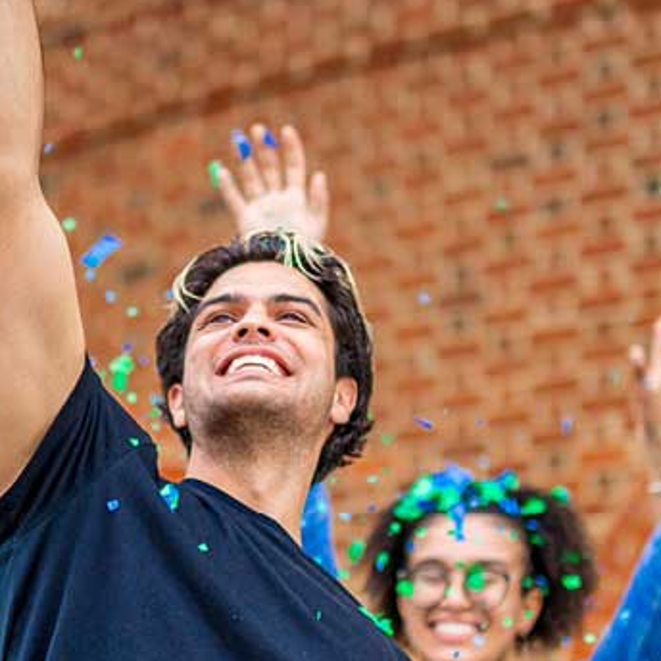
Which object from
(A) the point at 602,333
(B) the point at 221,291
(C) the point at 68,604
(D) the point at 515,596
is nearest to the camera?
(C) the point at 68,604

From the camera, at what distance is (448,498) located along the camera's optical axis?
14.5 ft

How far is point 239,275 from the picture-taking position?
3.02 metres

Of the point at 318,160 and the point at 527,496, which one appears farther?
the point at 318,160

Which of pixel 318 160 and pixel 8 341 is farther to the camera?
pixel 318 160

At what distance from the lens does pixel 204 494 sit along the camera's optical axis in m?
2.68

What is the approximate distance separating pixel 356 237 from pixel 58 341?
5113 millimetres

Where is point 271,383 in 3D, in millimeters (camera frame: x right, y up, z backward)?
(-61, -55, -2803)

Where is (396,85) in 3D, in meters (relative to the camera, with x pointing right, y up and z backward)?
(0.19, 0.70, -7.69)

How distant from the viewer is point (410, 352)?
743cm

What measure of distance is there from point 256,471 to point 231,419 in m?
0.06

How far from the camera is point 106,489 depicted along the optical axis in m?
2.55

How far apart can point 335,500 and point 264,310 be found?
180 inches

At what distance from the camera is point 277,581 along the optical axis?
8.47 ft

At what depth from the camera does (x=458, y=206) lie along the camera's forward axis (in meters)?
7.47

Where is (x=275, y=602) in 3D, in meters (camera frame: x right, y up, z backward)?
(-0.05, -0.26, -2.56)

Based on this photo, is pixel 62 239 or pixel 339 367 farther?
pixel 339 367

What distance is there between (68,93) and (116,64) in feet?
0.66

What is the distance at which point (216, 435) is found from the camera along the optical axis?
2804mm

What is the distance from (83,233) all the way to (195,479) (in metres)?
5.37

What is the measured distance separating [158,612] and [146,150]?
18.8 feet

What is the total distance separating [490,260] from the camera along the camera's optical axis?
736 centimetres

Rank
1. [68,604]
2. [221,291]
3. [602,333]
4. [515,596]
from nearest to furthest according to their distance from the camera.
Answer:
[68,604] → [221,291] → [515,596] → [602,333]
